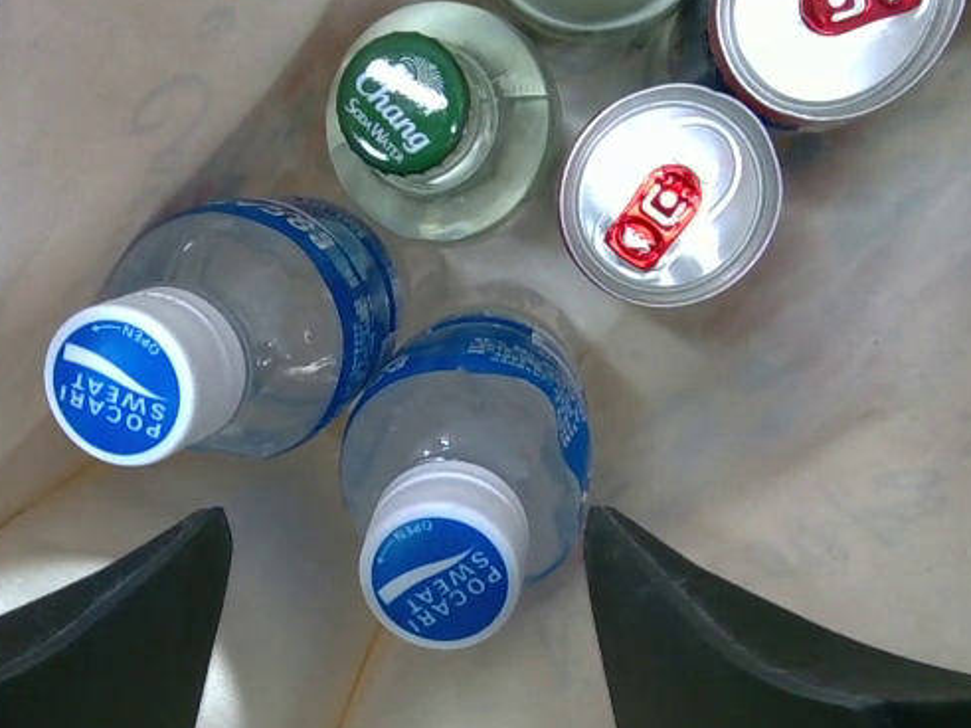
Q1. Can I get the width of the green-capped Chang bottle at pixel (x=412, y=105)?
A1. 5.8 centimetres

